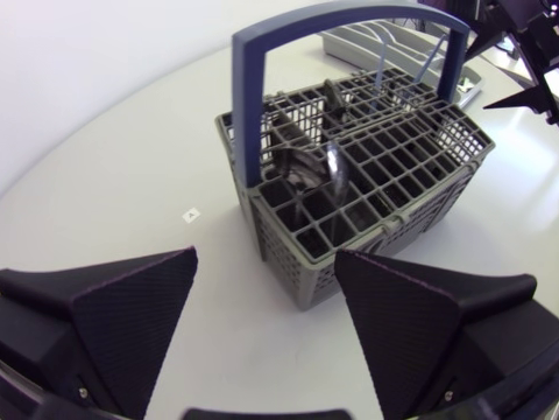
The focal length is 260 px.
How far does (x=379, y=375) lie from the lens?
0.070 metres

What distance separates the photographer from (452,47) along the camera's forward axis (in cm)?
16.5

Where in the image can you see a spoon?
[330, 169]

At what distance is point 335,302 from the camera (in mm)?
233

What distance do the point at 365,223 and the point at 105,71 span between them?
22.02 inches

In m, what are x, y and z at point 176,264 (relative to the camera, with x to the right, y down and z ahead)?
(-0.036, 0.020, 0.087)

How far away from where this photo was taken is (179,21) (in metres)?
0.456

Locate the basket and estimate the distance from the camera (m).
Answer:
(358,163), 0.166 m

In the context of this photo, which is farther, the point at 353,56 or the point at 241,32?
the point at 353,56

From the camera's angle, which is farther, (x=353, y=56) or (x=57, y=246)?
(x=353, y=56)

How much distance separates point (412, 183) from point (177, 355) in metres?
0.241

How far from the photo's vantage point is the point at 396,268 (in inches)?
2.63

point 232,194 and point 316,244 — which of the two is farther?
point 232,194

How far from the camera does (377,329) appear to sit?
0.241ft

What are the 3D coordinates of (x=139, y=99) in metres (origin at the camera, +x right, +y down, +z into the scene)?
(-0.287, -0.223, 0.452)

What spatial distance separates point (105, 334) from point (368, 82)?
279 mm

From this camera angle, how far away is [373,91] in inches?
8.73

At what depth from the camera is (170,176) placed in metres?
0.327

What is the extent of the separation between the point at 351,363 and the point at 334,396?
3.3 cm
